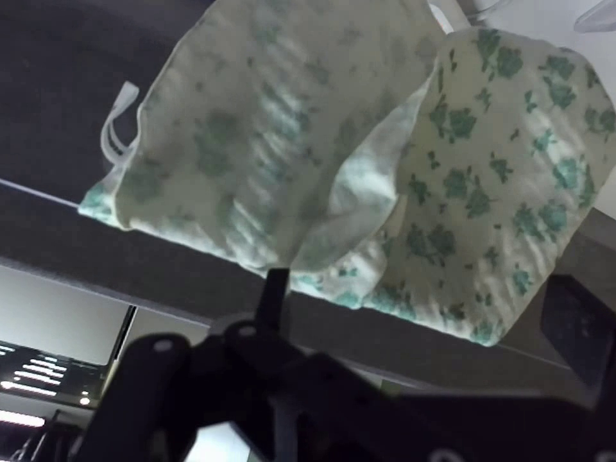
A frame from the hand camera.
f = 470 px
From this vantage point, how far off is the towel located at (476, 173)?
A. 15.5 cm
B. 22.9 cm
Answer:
B
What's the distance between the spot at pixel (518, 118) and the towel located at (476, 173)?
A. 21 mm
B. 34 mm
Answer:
B
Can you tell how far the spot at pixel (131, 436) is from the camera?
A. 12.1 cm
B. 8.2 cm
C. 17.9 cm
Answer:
B
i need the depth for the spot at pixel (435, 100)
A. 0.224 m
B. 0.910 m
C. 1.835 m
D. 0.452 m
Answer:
A
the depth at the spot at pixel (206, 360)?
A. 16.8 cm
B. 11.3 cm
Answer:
B
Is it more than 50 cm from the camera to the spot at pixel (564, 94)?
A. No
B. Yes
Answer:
A
